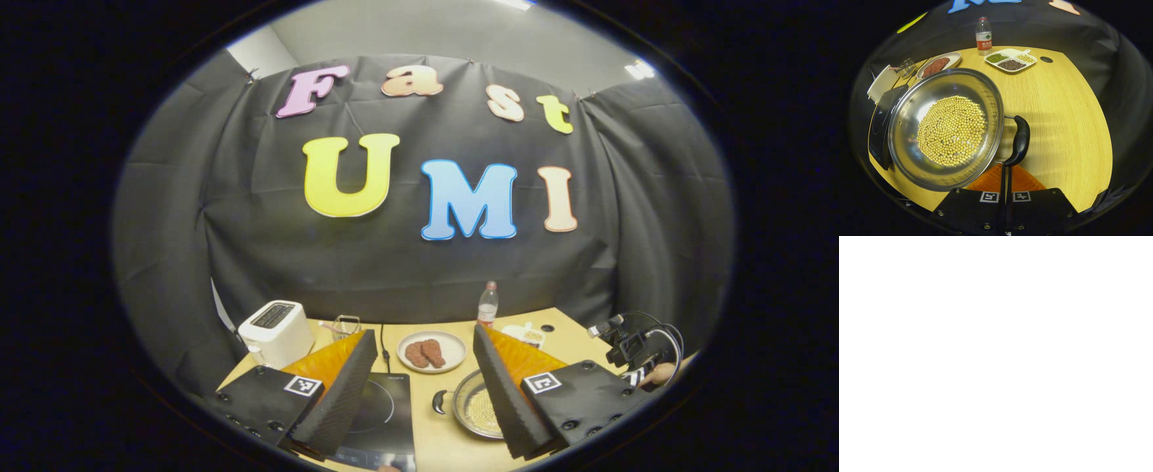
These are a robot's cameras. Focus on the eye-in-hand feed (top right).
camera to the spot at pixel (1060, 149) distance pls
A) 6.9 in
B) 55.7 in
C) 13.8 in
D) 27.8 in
A) 6.9 in
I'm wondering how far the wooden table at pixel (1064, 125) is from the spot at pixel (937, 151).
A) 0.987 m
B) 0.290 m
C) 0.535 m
B) 0.290 m
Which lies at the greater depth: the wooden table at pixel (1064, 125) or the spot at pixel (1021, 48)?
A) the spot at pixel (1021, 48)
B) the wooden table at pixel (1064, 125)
A) the spot at pixel (1021, 48)
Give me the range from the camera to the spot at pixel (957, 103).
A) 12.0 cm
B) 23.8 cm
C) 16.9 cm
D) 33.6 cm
B) 23.8 cm
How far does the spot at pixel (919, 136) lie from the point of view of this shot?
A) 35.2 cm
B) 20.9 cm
B) 20.9 cm
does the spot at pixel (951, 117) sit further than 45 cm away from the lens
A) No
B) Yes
A) No
